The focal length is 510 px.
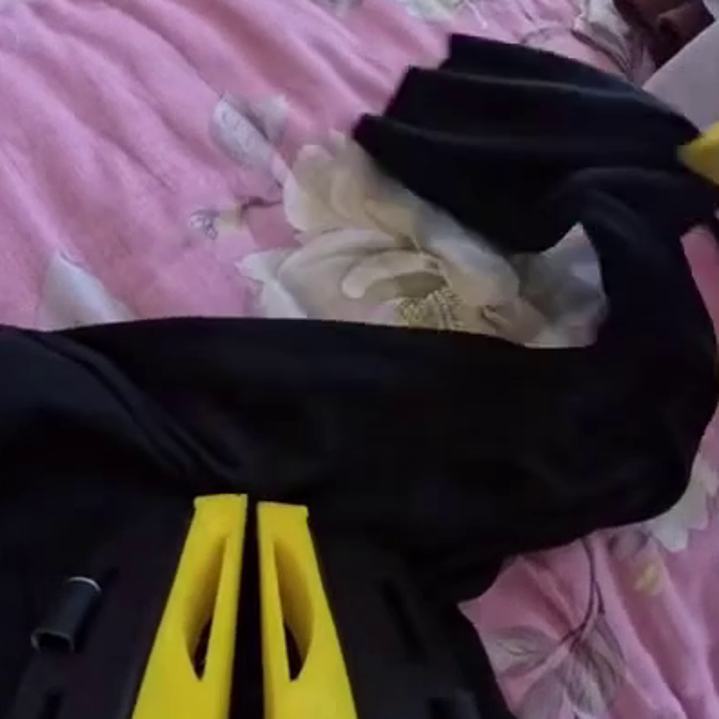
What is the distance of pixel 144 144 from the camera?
0.766ft

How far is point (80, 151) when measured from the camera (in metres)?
0.222

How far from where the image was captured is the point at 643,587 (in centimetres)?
22.3

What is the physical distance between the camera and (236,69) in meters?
0.265

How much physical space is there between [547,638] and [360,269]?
0.190 m

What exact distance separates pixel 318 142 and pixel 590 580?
0.828 feet

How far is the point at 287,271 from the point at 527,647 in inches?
7.87

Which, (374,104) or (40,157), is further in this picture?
(374,104)

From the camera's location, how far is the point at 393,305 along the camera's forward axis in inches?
9.68

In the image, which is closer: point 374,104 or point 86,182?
point 86,182

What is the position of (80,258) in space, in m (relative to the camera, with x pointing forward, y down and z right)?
(0.206, -0.050, -0.119)

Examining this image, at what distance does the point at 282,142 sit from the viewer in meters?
0.257

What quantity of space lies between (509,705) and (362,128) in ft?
0.945

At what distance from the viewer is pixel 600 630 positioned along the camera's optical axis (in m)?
0.210

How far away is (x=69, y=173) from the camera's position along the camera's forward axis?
217 mm

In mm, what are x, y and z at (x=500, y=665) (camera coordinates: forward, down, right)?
(192, 126, 67)

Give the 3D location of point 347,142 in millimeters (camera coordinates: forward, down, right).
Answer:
(269, -116, -3)

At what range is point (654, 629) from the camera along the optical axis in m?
0.218

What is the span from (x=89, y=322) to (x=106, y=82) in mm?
144

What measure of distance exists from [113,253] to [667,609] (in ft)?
1.050
